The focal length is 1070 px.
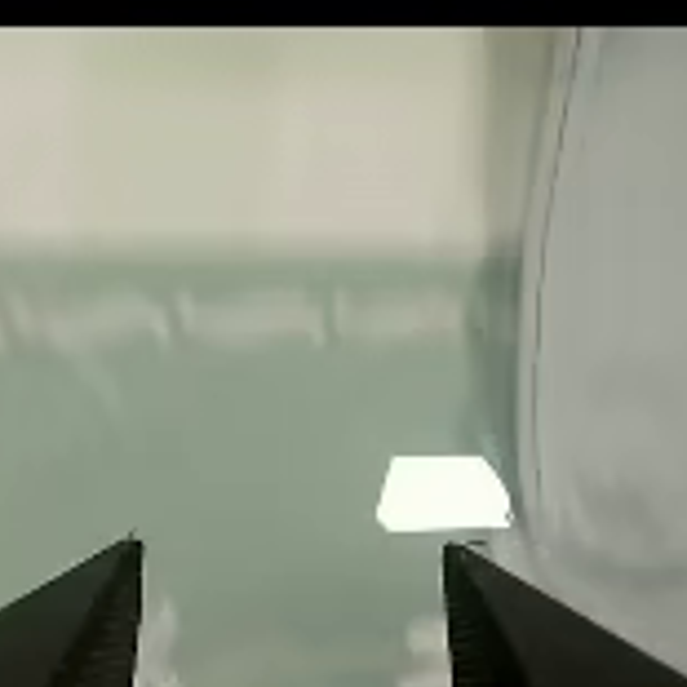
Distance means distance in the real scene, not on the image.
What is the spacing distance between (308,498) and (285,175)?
82mm

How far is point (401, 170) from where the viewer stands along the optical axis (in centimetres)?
22.7

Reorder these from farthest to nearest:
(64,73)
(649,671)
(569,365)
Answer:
(569,365) → (64,73) → (649,671)

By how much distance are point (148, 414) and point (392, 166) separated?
0.248ft

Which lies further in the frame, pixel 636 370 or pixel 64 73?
pixel 636 370

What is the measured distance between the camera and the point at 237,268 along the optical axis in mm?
226

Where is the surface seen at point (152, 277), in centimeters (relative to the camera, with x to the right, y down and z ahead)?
(-4.0, -1.4, 22.1)

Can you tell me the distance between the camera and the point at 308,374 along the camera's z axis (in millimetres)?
242

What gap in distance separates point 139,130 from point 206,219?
0.022 metres

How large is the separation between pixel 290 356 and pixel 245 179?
0.139 feet

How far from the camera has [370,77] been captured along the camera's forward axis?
0.217 m

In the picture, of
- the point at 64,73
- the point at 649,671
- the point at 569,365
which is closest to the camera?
the point at 649,671

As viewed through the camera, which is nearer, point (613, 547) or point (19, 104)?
point (19, 104)

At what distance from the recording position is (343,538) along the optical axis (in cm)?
26.7

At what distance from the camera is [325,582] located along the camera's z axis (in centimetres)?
27.2

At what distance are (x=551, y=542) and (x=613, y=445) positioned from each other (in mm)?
33

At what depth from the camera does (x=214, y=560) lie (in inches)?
10.15

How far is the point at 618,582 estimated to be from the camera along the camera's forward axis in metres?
0.304

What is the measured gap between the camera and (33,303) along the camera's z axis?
21.6 centimetres

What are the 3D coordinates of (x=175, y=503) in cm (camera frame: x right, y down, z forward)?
(-3.9, 3.7, 24.7)

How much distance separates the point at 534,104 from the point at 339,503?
0.340 ft

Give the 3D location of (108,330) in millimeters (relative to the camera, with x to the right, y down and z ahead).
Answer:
(-49, -3, 223)
